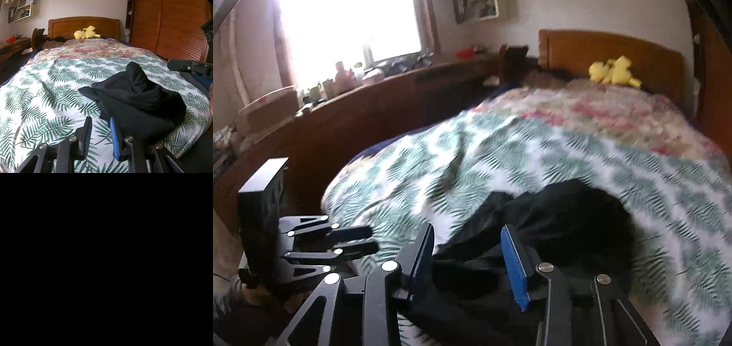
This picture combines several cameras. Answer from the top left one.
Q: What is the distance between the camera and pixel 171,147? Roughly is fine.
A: It's 19 cm away.
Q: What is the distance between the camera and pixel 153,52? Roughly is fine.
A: It's 125 cm away.
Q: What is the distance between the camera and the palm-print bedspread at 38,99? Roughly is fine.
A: It's 29 cm away.
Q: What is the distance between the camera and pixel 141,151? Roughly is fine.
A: It's 6 cm away.
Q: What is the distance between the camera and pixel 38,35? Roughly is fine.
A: It's 103 cm away.
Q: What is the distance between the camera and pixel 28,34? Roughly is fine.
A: It's 139 cm away.
